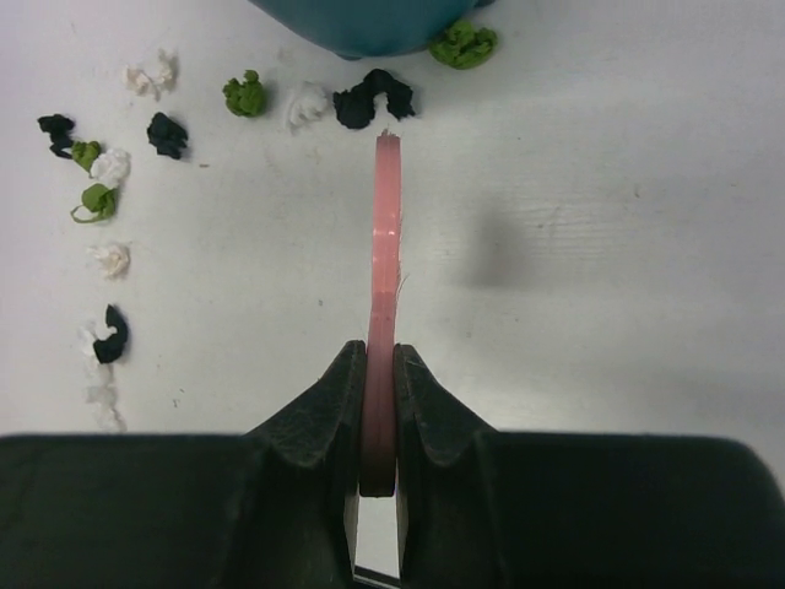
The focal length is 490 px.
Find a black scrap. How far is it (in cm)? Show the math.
Location: (356, 111)
Endpoints: (335, 106), (412, 88)
Span in the image = √((412 − 335)² + (106 − 88)²) = 79 px
Physical span ≈ 6.6 cm
Distance from the camera = focal length × physical span / span in the image = 490 × 6.6 / 79 = 40.9 cm
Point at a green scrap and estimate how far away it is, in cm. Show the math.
Location: (461, 48)
Endpoints: (439, 35), (490, 56)
Span in the image = √((490 − 439)² + (56 − 35)²) = 55 px
Physical span ≈ 4.0 cm
Distance from the camera = focal length × physical span / span in the image = 490 × 4.0 / 55 = 35.6 cm
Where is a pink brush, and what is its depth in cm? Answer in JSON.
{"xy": [377, 448], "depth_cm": 11.6}
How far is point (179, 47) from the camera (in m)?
0.48
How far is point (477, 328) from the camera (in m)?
0.36
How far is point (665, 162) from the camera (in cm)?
31.3
